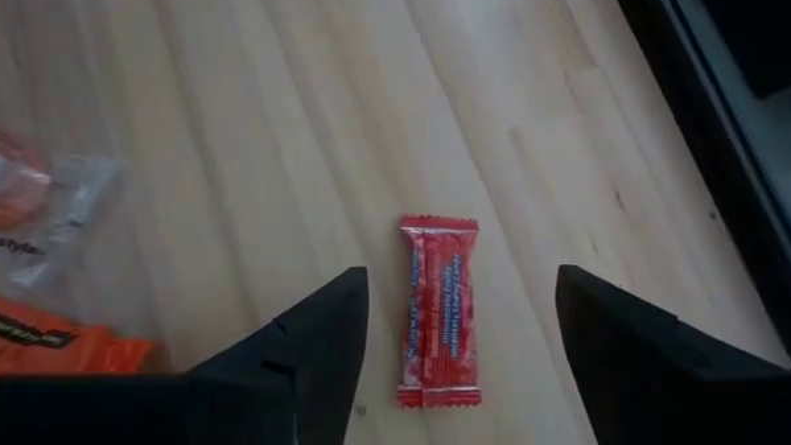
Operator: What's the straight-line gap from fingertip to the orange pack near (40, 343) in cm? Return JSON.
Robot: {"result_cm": 9.8}
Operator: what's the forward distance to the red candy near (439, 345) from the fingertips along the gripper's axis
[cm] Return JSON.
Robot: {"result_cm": 2.1}
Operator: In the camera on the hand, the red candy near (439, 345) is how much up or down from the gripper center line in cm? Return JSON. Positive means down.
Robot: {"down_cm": 3.6}
